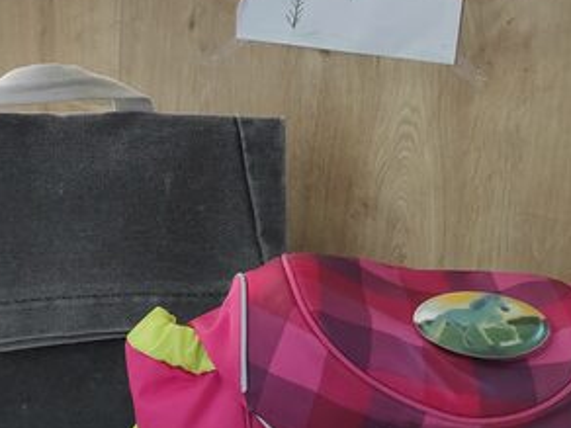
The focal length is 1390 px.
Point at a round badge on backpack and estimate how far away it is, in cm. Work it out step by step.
Position in the image: (482, 325)
Endpoints: (415, 317), (550, 333)
Apparent span = sqrt((550 - 415)^2 + (333 - 317)^2) = 136 px
Physical span: about 7.9 cm
Distance = focal length * physical span / apparent span = 1390 * 7.9 / 136 = 80.7 cm
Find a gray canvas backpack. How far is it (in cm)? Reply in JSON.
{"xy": [12, 325], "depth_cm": 94.9}
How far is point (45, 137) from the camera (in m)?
0.98
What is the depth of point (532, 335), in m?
0.81
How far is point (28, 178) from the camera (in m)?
0.97
